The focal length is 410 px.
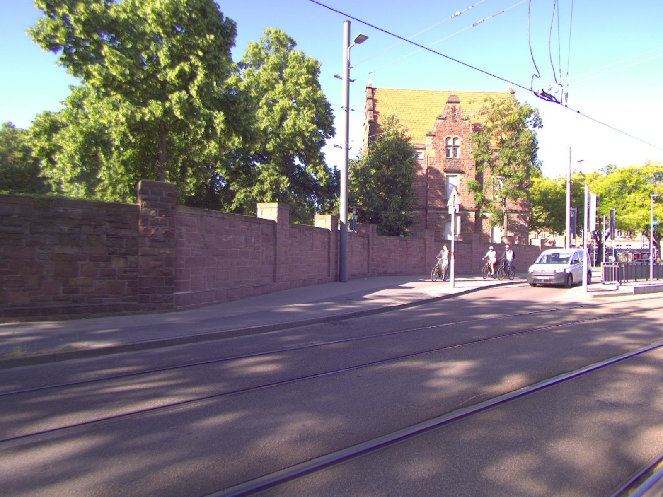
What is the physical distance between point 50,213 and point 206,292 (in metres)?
3.54

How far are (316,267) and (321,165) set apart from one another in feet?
58.9

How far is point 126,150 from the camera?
65.8 ft

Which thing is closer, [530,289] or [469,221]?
[530,289]

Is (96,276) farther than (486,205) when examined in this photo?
No

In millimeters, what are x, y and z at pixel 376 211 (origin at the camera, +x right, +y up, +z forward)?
(3008, 2349, 26776)

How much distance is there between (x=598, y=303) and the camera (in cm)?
1229

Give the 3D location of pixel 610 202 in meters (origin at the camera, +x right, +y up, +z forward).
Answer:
(35.00, 5.55, 49.90)

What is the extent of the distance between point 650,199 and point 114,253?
63.2m

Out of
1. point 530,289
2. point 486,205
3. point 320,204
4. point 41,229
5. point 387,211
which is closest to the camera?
point 41,229

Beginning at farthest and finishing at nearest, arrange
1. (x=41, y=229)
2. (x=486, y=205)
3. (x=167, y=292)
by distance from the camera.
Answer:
(x=486, y=205)
(x=167, y=292)
(x=41, y=229)

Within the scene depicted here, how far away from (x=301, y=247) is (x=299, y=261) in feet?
1.64

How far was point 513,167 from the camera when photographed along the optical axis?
144ft

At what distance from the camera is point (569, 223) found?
41775 millimetres

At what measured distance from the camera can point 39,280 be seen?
26.5 feet

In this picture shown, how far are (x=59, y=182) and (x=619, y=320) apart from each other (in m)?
20.7

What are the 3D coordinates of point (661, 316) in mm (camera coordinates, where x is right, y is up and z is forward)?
(8161, -1615, 9744)

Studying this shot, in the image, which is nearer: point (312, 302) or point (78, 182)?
point (312, 302)

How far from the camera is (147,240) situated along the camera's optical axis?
8.99 m

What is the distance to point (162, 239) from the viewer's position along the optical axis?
909cm

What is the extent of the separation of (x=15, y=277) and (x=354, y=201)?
19.8 m

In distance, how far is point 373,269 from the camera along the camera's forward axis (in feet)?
70.5

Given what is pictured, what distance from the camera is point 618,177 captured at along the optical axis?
1925 inches
